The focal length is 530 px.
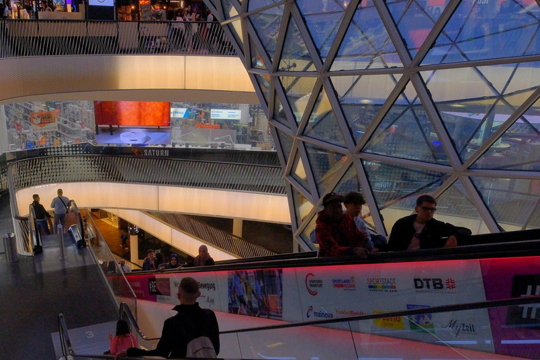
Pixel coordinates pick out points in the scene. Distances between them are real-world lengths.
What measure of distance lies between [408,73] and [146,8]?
23.2 m

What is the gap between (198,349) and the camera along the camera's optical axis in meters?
4.57

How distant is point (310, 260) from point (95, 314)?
6.20 metres

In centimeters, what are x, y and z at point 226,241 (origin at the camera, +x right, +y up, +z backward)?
(-231, -323, -2753)

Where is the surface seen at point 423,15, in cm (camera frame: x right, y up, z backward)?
(255, 277, -1002)

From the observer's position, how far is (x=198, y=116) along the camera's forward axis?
27640 millimetres

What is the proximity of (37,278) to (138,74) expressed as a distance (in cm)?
1227

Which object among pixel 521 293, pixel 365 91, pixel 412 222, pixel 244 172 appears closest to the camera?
pixel 521 293

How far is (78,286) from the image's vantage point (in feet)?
41.2

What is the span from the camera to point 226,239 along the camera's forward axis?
2768 centimetres

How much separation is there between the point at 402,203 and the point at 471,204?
70.3 inches

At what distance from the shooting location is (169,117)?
92.8 feet

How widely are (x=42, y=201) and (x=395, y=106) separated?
18838 millimetres

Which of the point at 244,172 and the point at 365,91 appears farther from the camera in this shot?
the point at 244,172

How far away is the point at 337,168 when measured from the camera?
13.5 metres

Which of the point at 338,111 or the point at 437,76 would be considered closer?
the point at 437,76

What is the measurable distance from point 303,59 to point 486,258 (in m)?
8.92

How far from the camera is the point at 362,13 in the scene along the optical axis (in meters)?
11.2

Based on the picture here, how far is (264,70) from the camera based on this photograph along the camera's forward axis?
50.7 feet

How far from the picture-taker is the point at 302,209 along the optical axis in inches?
679

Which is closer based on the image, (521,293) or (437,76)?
(521,293)

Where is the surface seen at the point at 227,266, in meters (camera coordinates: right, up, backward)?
(-0.74, -1.47, -8.94)

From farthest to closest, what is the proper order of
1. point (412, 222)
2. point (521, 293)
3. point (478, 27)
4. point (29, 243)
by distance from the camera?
1. point (29, 243)
2. point (478, 27)
3. point (412, 222)
4. point (521, 293)
